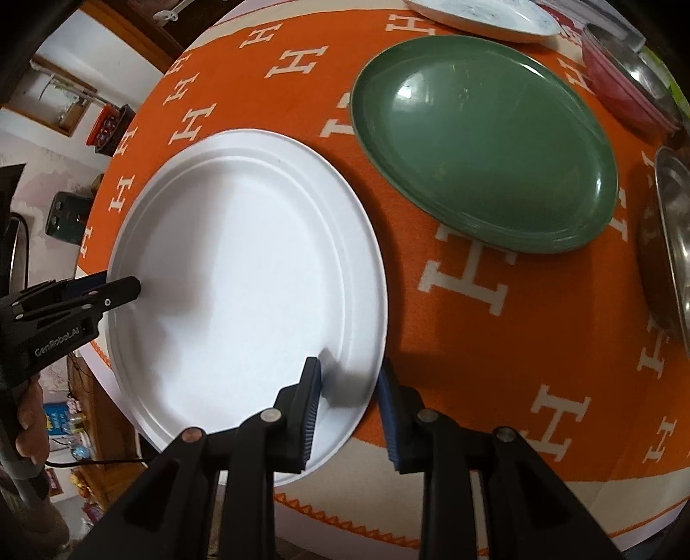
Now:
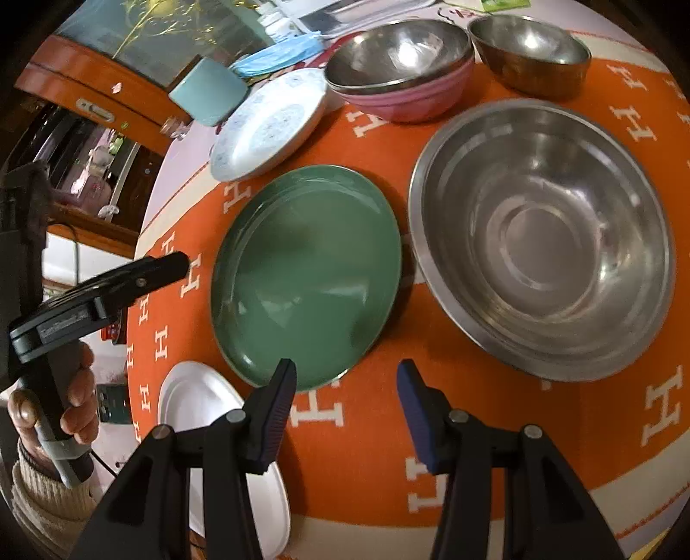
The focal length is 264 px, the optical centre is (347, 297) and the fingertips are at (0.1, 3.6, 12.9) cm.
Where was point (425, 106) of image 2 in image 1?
[643, 118]
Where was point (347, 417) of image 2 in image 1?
[507, 309]
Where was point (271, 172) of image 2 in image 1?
[467, 33]
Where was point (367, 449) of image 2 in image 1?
[513, 359]
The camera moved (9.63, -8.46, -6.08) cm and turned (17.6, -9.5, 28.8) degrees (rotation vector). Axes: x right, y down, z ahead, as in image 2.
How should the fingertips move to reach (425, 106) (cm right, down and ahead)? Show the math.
Same point in image 1: (643, 118)
Lens distortion: too large to triangulate
Estimated depth ≈ 15.2 cm
Right of the camera ≈ 5.8 cm
Down from the camera ≈ -14.2 cm
From the fingertips = (right, down, depth) − fingertips = (5.8, -14.2, 15.2) − (0.1, 3.6, 12.9) = (5.7, -17.8, 2.3) cm
Between the fingers? no
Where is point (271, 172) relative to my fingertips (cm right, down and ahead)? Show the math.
Same point in image 1: (467, 33)
Lens distortion: large, but it has little effect on this depth
With the camera's turn undone = (467, 33) rotated by (-17.6, 9.5, -28.8) degrees = (385, 124)
Parallax in x = 385 − 271 = 114 px
Pixels from centre = 385 − 347 = 38 px
Depth = (focal length × move right − pixels from centre × move ahead) ÷ parallax = (264 × 9.63 − 38 × (-6.08)) ÷ 114 = (2542.32 − (-231.04)) ÷ 114 = 2773.36 ÷ 114 = 24.3 cm
Right of the camera ≈ -7.8 cm
Down from the camera ≈ -12.9 cm
From the fingertips = (right, down, depth) − fingertips = (-7.8, -12.9, 24.3) − (0.1, 3.6, 12.9) = (-7.9, -16.5, 11.4) cm
Between the fingers? no
